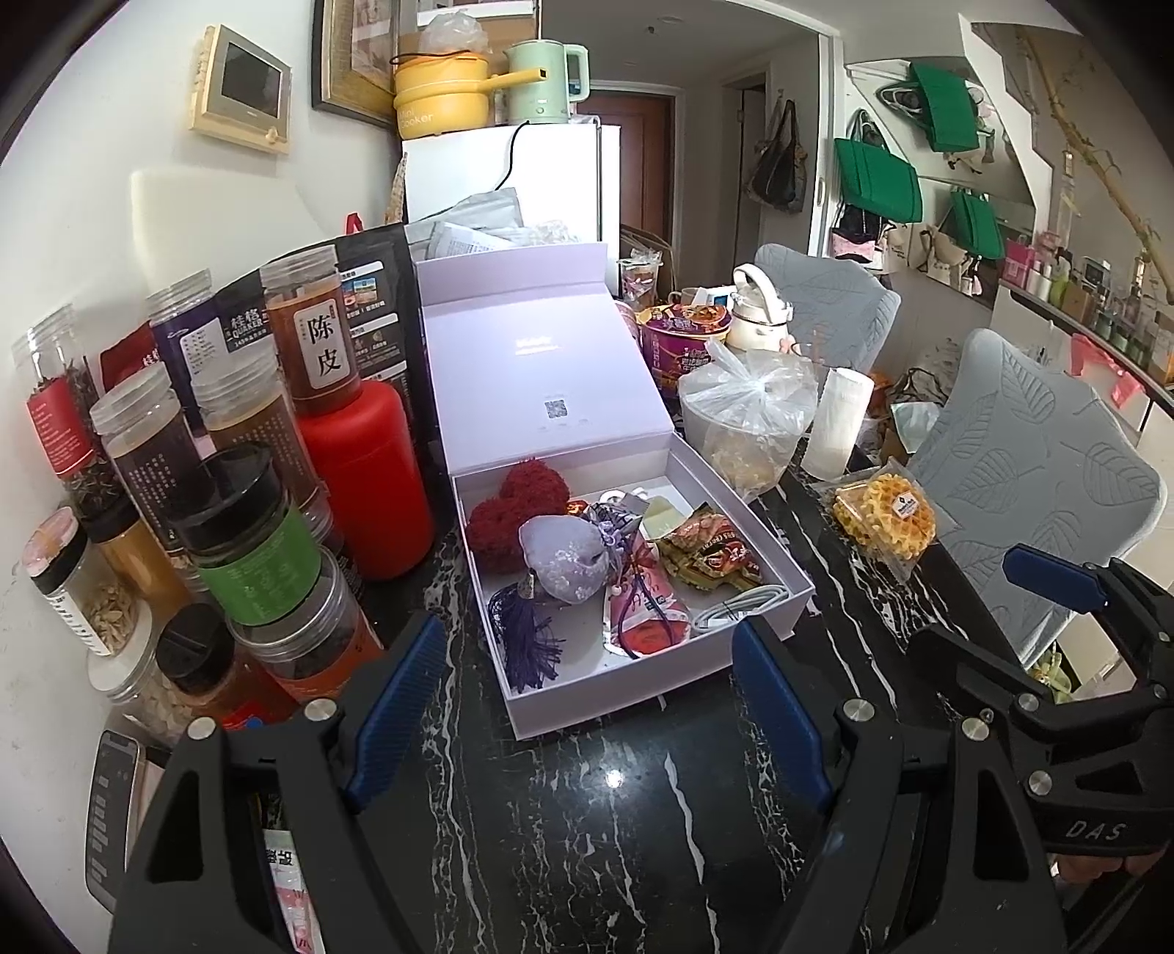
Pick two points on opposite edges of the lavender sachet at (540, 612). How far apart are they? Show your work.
Actual span ~ 15.0 cm
Edge pixels: (507, 680), (595, 503)
Span in pixels = sqrt((595 - 507)**2 + (680 - 503)**2) = 198 px
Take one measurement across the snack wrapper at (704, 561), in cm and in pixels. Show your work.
Actual span ~ 5.7 cm
Edge pixels: (678, 579), (740, 538)
Span in pixels = sqrt((740 - 678)**2 + (579 - 538)**2) = 74 px
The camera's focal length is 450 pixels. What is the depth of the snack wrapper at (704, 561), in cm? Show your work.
Distance from the camera = focal length * actual span / span in pixels = 450 * 5.7 / 74 = 34.7 cm
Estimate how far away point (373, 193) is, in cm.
78.3
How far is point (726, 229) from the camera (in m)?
2.728
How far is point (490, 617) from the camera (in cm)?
30.6
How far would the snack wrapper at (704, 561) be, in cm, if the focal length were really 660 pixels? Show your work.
Distance from the camera = focal length * actual span / span in pixels = 660 * 5.7 / 74 = 50.8 cm
